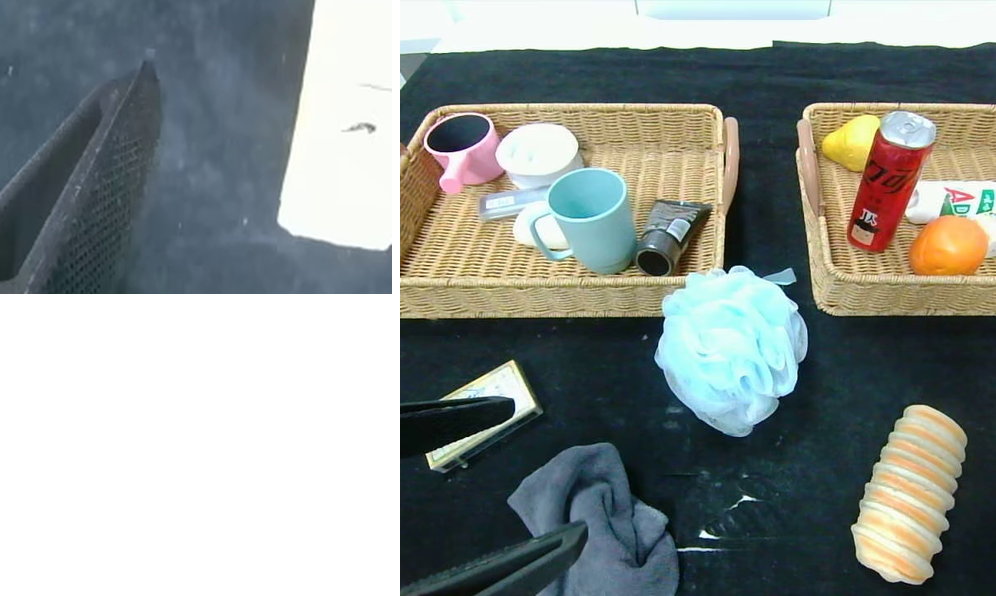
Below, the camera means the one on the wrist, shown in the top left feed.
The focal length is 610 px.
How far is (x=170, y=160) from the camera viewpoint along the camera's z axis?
170 mm

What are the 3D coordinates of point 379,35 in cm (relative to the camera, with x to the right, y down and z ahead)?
(3.2, -2.0, 10.3)

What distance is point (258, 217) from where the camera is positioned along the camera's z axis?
172 millimetres

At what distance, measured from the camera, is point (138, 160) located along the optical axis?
11.9 centimetres

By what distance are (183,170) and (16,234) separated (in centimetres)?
7.8

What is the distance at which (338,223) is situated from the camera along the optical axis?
13.1cm

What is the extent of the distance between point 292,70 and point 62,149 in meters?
0.06

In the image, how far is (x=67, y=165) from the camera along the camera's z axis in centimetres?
10.6

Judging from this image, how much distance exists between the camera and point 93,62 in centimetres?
15.8

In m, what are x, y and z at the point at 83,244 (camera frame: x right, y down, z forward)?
(-0.016, 0.014, 0.096)

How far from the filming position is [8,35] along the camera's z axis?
0.521 ft

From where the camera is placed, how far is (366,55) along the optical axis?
0.348 ft

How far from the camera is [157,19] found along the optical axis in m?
0.15

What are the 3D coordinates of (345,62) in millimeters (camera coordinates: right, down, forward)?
(27, -15, 108)
